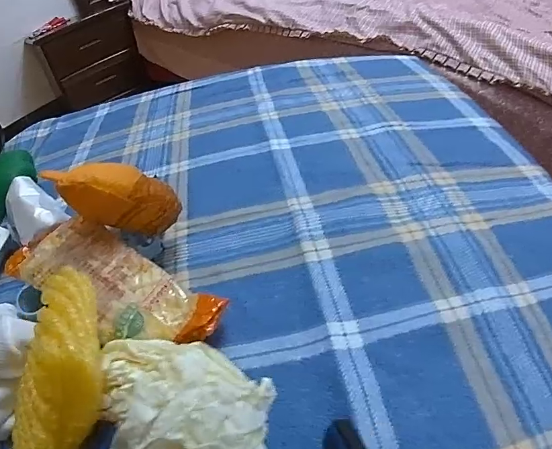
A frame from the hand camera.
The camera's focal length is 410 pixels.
Query: Distance of the surface at (187,136) from the lens in centimetres? Tell me briefly.
Result: It's 30.0 centimetres away.
Query: Depth reading at the surface at (64,58) in centimetres? Tell me briefly.
Result: I'd estimate 152.1 centimetres.
Query: The surface at (149,179) is how far from the camera in centimetres? Tell me briefly.
Result: 17.6 centimetres.
Query: Taking depth into account, what's the distance between the surface at (149,179) and the surface at (64,58) in centimetres? Tell me briefly.
Result: It's about 173.8 centimetres.
